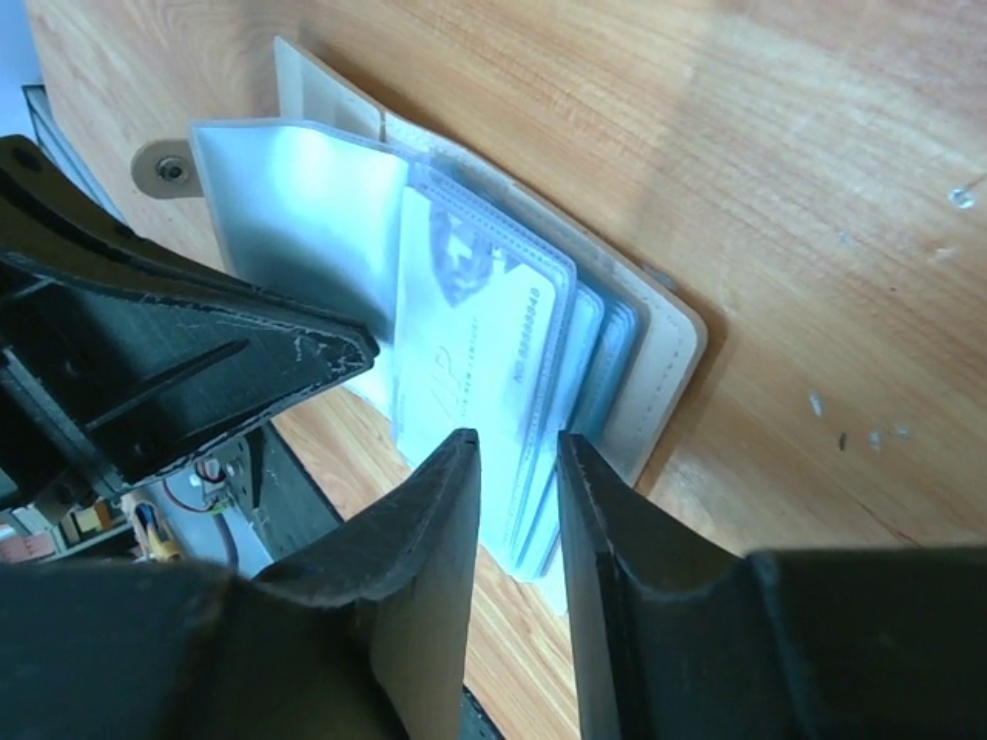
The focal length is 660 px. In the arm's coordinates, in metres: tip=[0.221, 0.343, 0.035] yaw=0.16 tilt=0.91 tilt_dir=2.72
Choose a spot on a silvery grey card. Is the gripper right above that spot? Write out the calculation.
Silvery grey card: at (478, 332)
Going straight down, the gripper lands at: (525, 432)
Error right in the picture ~ -0.016 m
Error up in the picture ~ 0.021 m
Picture right, in the arm's axes = (cos(yaw), sin(yaw)) = (cos(0.16), sin(0.16)) = (0.987, 0.159)
Picture up, in the arm's axes = (-sin(yaw), cos(yaw)) = (-0.159, 0.987)
Move = error right * picture right + error up * picture up = -0.016 * (0.987, 0.159) + 0.021 * (-0.159, 0.987) = (-0.019, 0.018) m
New position = tip + move = (0.221, 0.343) + (-0.019, 0.018) = (0.202, 0.361) m
Length of the move = sqrt((-0.019)**2 + 0.018**2) = 0.026 m
Lined up (within 0.02 m)? 0.026 >= 0.02, so no
